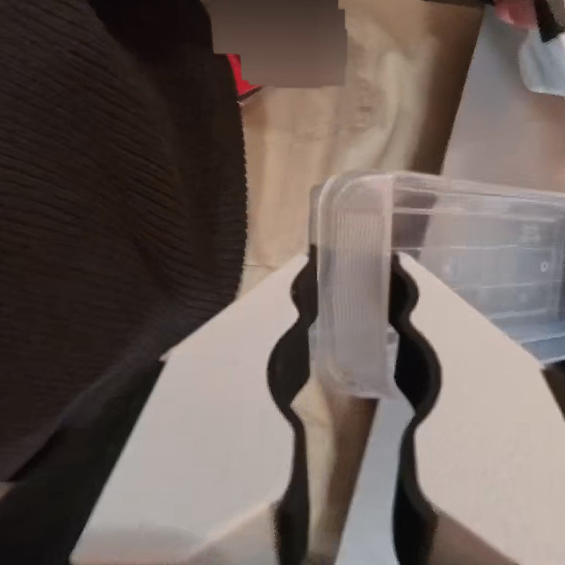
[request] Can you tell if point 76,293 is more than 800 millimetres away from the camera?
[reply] no
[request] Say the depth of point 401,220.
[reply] Somewhere near 18.2 centimetres.
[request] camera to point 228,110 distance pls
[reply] It's about 39.3 centimetres away.
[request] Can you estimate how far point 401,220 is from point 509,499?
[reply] Roughly 12.6 centimetres in a straight line.
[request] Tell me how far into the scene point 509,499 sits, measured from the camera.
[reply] Depth: 6.6 centimetres.
